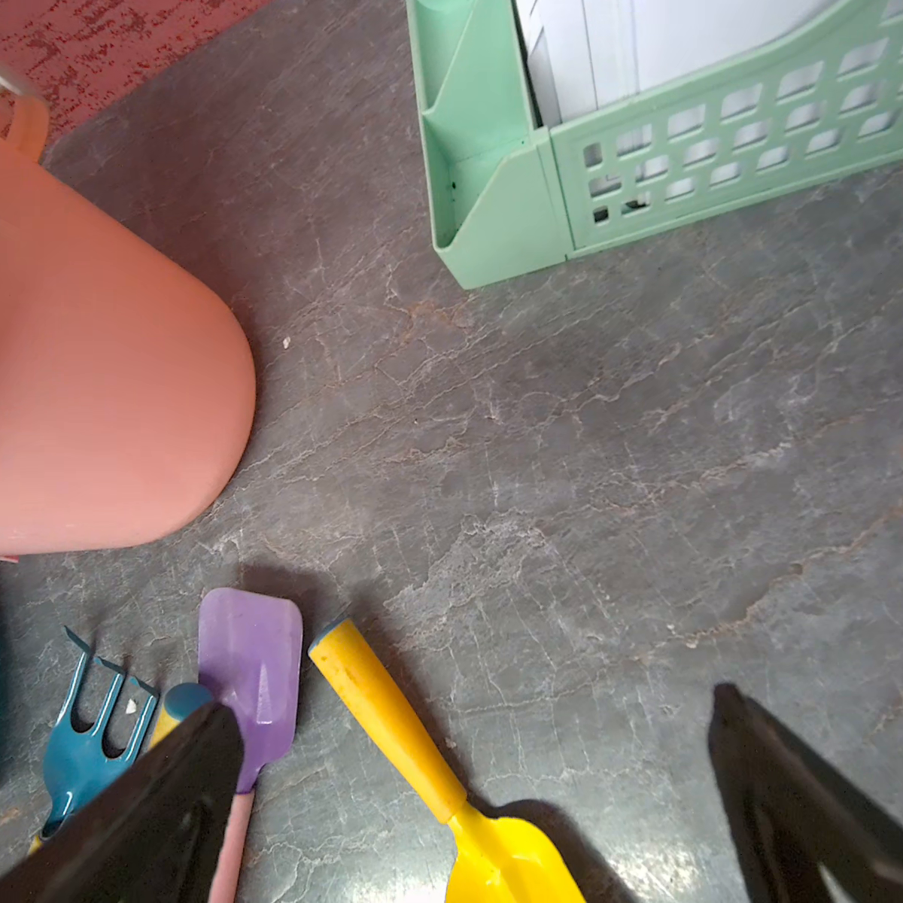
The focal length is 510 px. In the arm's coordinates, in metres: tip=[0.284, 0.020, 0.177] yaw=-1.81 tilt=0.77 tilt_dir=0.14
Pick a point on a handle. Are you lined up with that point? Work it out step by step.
Handle: at (345, 660)
Going straight down, the gripper lands at: (585, 635)
Offset right in the image ~ -0.114 m
Offset up in the image ~ -0.012 m
Image right, in the arm's axes = (cos(yaw), sin(yaw)) = (cos(-1.81), sin(-1.81)) = (-0.237, -0.972)
Image up, in the arm's axes = (-sin(yaw), cos(yaw)) = (0.972, -0.237)
Move = offset right * image right + offset up * image up = -0.114 * (-0.237, -0.972) + (-0.012) * (0.972, -0.237) = (0.015, 0.114) m
Target = tip + move = (0.284, 0.020) + (0.015, 0.114) = (0.299, 0.134) m
Length of the move = sqrt(0.015**2 + 0.114**2) = 0.115 m
Lined up (within 0.02 m)? 0.115 >= 0.02, so no
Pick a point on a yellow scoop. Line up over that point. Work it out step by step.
Yellow scoop: at (510, 863)
Going straight down, the gripper lands at: (585, 635)
Offset right in the image ~ -0.038 m
Offset up in the image ~ -0.096 m
Image right, in the arm's axes = (cos(yaw), sin(yaw)) = (cos(-1.81), sin(-1.81)) = (-0.237, -0.972)
Image up, in the arm's axes = (-sin(yaw), cos(yaw)) = (0.972, -0.237)
Move = offset right * image right + offset up * image up = -0.038 * (-0.237, -0.972) + (-0.096) * (0.972, -0.237) = (-0.084, 0.060) m
Target = tip + move = (0.284, 0.020) + (-0.084, 0.060) = (0.200, 0.080) m
Length of the move = sqrt((-0.084)**2 + 0.060**2) = 0.103 m
Lined up to begin with (within 0.02 m)? 0.103 >= 0.02, so no
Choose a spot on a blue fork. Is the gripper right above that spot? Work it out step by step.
Blue fork: at (79, 769)
Going straight down, the gripper lands at: (585, 635)
Offset right in the image ~ -0.323 m
Offset up in the image ~ -0.088 m
Image right, in the arm's axes = (cos(yaw), sin(yaw)) = (cos(-1.81), sin(-1.81)) = (-0.237, -0.972)
Image up, in the arm's axes = (-sin(yaw), cos(yaw)) = (0.972, -0.237)
Move = offset right * image right + offset up * image up = -0.323 * (-0.237, -0.972) + (-0.088) * (0.972, -0.237) = (-0.009, 0.335) m
Target = tip + move = (0.284, 0.020) + (-0.009, 0.335) = (0.275, 0.355) m
Length of the move = sqrt((-0.009)**2 + 0.335**2) = 0.335 m
Lined up (within 0.02 m)? 0.335 >= 0.02, so no
